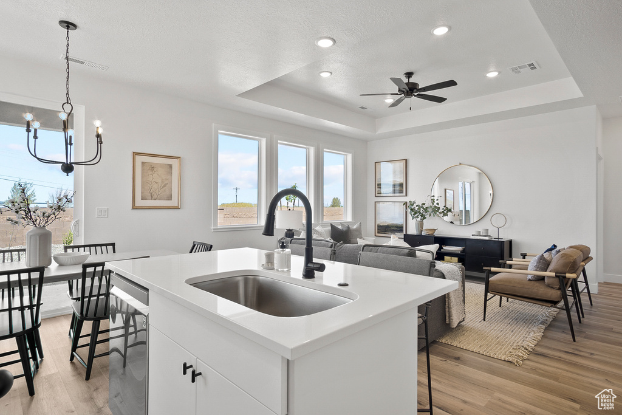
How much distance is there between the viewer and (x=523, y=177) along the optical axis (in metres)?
5.35

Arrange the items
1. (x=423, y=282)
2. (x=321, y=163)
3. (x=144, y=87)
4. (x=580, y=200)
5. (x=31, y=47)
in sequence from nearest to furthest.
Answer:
(x=423, y=282)
(x=31, y=47)
(x=144, y=87)
(x=580, y=200)
(x=321, y=163)

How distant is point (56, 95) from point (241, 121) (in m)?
2.26

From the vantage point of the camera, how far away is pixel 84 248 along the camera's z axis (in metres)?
3.53

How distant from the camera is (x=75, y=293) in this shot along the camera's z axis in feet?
8.80

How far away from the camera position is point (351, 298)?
4.05 ft

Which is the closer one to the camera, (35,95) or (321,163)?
(35,95)

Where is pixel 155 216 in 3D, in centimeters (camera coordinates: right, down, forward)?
(-195, 11, 423)

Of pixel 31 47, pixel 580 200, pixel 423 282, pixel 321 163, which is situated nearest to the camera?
pixel 423 282

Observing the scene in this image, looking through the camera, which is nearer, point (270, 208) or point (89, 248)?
point (270, 208)

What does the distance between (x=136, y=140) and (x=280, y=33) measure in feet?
7.65

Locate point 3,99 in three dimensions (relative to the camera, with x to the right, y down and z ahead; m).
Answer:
(-3.02, -1.06, 3.31)

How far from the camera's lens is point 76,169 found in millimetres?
3715

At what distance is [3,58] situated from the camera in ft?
10.7

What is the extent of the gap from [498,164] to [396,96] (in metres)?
2.09

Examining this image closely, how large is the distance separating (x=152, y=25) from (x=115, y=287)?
2074 mm

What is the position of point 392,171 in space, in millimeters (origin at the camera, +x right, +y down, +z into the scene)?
(1682, -738, 6949)

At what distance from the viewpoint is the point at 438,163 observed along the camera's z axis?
20.7 ft

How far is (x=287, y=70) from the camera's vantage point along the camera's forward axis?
3.53 metres

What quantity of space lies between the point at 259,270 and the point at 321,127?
4698 mm

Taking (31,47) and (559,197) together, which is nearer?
(31,47)

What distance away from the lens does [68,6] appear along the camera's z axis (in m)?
2.43

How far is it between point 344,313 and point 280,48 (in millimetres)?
2704
